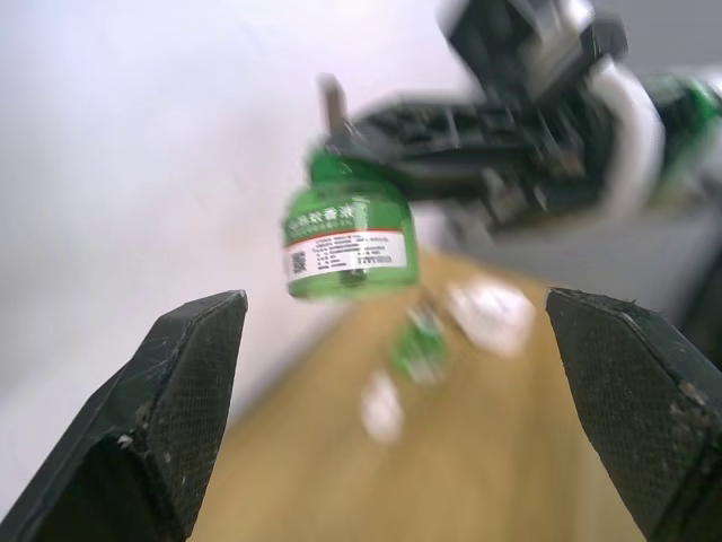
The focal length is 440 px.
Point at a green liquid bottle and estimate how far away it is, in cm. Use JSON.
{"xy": [350, 236], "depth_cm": 12.8}
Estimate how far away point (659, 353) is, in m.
0.07
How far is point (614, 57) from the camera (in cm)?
13.9
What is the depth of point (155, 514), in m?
0.06
